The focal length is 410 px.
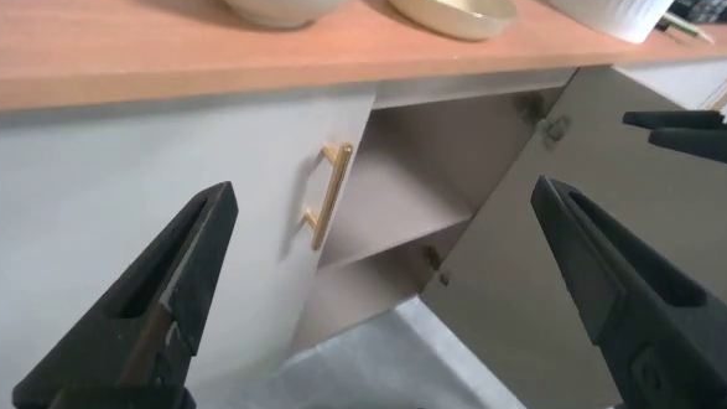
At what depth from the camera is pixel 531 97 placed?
64.9 cm

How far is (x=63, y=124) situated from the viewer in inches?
7.94

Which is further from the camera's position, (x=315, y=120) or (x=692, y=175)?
(x=692, y=175)

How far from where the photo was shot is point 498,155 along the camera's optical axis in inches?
28.71

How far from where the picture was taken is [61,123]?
7.91 inches

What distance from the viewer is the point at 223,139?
0.267 m

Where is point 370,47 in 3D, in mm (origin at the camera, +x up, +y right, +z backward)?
(112, 5, -290)

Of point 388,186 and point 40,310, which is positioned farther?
point 388,186

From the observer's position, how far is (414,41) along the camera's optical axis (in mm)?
326

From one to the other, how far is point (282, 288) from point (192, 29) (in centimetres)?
34.9

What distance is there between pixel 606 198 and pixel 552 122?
141mm

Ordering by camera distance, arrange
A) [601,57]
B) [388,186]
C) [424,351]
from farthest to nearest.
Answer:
[424,351] → [388,186] → [601,57]

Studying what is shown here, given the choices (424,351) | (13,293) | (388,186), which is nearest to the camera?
(13,293)

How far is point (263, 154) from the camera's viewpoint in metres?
0.302

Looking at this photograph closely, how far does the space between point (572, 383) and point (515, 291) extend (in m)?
0.205

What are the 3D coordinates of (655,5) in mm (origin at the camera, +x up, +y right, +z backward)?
(264, 387, -540)

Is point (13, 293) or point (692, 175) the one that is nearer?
point (13, 293)

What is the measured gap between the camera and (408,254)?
3.258ft

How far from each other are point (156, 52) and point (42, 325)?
0.243 metres

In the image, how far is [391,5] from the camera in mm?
380

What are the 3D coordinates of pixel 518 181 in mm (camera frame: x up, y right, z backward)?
(40, 267, -704)

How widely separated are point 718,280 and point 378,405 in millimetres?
670

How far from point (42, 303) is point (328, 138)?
24.6cm
